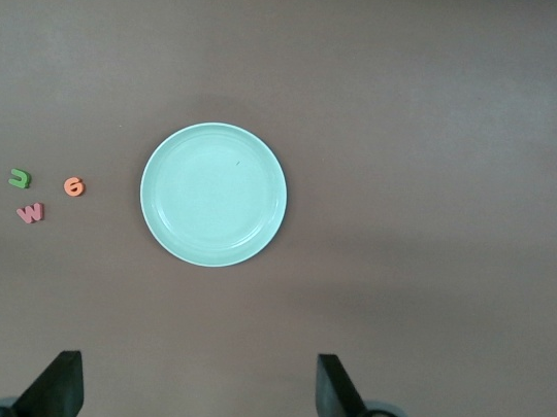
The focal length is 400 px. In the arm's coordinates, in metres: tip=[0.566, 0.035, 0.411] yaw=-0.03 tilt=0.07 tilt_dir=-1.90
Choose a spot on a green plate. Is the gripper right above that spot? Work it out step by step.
Green plate: pixel (214, 187)
Going straight down, the gripper lands at: (225, 206)
Offset right in the picture ≈ -0.015 m
Offset up in the picture ≈ 0.027 m
Picture right, in the arm's axes = (cos(yaw), sin(yaw)) = (cos(-0.03), sin(-0.03)) = (1.000, -0.030)
Picture up, in the arm's axes = (-sin(yaw), cos(yaw)) = (0.030, 1.000)
Move = offset right × picture right + offset up × picture up = -0.015 × (1.000, -0.030) + 0.027 × (0.030, 1.000) = (-0.014, 0.027) m
Target = tip + move = (0.566, 0.035) + (-0.014, 0.027) = (0.552, 0.062) m
Length of the move = √((-0.014)² + 0.027²) = 0.030 m
Lined up (within 0.02 m)? 0.030 ≥ 0.02, so no
